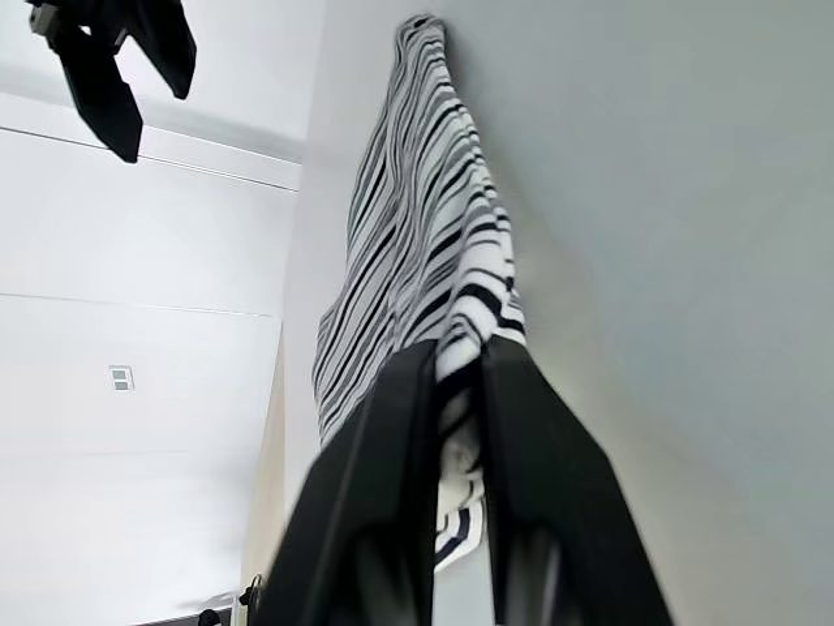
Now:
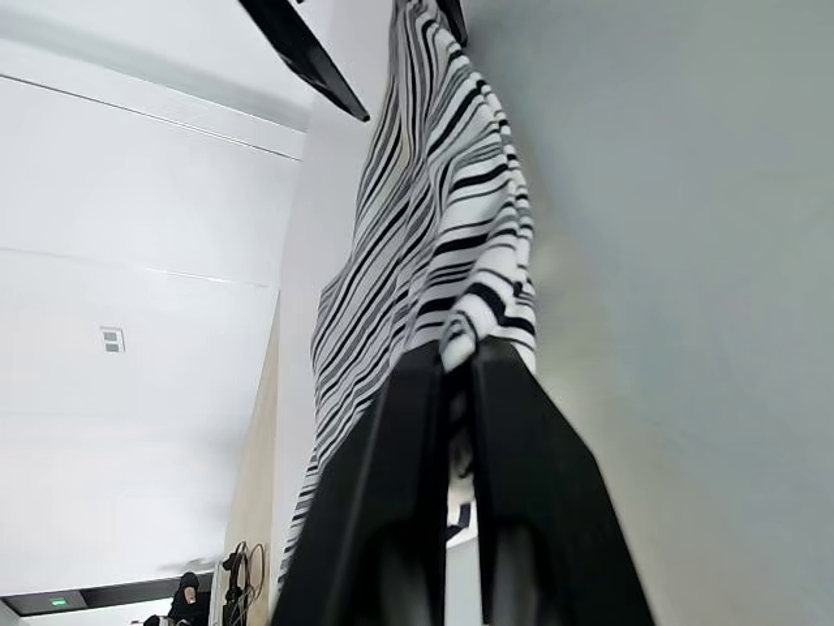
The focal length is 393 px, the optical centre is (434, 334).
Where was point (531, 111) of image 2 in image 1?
[506, 126]
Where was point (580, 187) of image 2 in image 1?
[558, 196]
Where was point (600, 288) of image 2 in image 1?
[585, 296]
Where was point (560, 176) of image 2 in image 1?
[539, 187]
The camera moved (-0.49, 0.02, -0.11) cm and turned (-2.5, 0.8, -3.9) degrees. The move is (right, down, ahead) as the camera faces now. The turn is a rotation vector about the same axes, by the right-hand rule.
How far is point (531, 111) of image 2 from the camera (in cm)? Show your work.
Same point in image 1: (506, 126)
Lens distortion: small
With the camera's turn undone = (506, 126) rotated by (2.5, -0.8, 3.9) degrees = (517, 110)
Shift in x = 517 - 531 = -14 px
Pixels from centre = 517 - 434 = 83 px
Depth = (focal length × move right - pixels from centre × move ahead) / shift = (393 × (-0.49) - 83 × (-0.11)) / (-14) = (-192.57 - (-9.13)) / (-14) = -183.44 / (-14) = 13.1 cm
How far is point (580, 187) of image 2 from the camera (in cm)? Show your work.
Same point in image 1: (558, 196)
Lens distortion: small
With the camera's turn undone = (558, 196) rotated by (2.5, -0.8, 3.9) degrees = (564, 186)
Shift in x = 564 - 580 = -16 px
Pixels from centre = 564 - 434 = 130 px
Depth = (focal length × move right - pixels from centre × move ahead) / shift = (393 × (-0.49) - 130 × (-0.11)) / (-16) = (-192.57 - (-14.3)) / (-16) = -178.27 / (-16) = 11.1 cm
